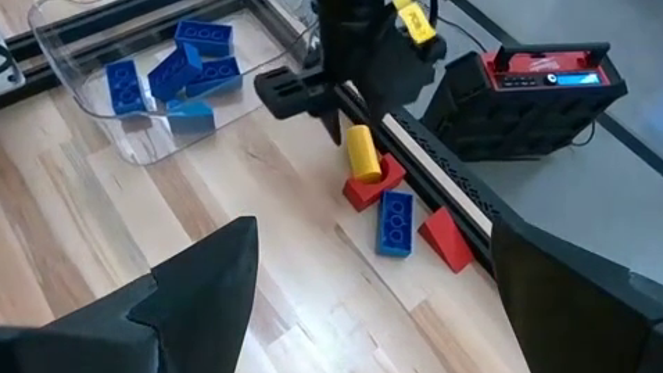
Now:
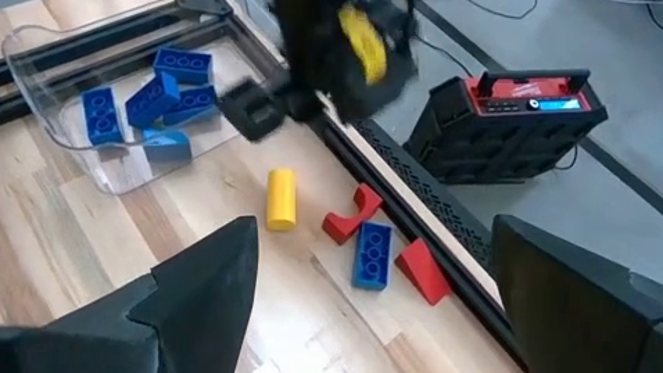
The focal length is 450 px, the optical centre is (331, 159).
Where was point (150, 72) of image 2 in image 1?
[171, 45]
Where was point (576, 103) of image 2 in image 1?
[595, 77]
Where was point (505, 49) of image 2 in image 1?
[521, 23]
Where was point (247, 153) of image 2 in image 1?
[270, 125]
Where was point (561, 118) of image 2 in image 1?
[579, 93]
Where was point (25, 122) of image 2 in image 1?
[50, 95]
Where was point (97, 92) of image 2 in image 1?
[120, 64]
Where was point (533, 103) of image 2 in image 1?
[551, 77]
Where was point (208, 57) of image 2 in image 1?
[228, 29]
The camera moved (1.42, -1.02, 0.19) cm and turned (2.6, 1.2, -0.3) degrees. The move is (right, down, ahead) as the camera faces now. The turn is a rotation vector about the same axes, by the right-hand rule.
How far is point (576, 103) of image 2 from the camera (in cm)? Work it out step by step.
Same point in image 1: (595, 77)
Lens distortion: small
Corrected for the turn = (595, 77) rotated by (-2.6, -1.2, 0.3) degrees = (581, 100)
Shift in x = 581 − 576 = 5 px, too small to triangulate
Estimated depth ≈ 130.2 cm
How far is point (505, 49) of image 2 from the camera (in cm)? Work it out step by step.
Same point in image 1: (521, 23)
Lens distortion: small
Corrected for the turn = (521, 23) rotated by (-2.6, -1.2, 0.3) degrees = (508, 47)
Shift in x = 508 − 505 = 3 px, too small to triangulate
Estimated depth ≈ 201.0 cm
